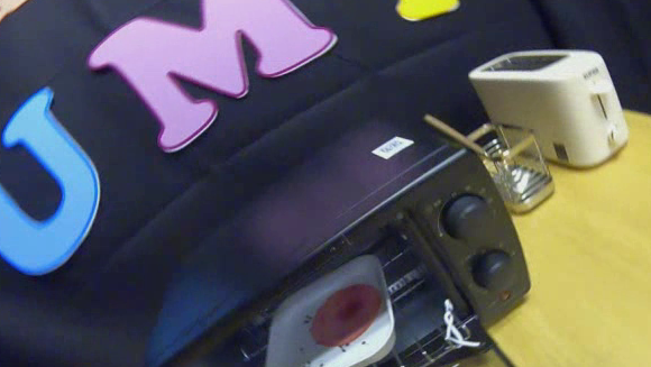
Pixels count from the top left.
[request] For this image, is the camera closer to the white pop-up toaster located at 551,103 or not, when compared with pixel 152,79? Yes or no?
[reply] Yes.
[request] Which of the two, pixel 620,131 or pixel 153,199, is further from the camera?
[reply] Pixel 153,199.
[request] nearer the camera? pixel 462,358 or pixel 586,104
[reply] Pixel 462,358.
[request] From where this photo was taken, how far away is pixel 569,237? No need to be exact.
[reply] Approx. 0.37 meters.
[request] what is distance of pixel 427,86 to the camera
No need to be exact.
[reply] Approx. 0.72 meters.
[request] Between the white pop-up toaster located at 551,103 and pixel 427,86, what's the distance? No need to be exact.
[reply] Approx. 0.32 meters.
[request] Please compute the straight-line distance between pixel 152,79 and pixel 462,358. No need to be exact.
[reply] Approx. 0.67 meters.
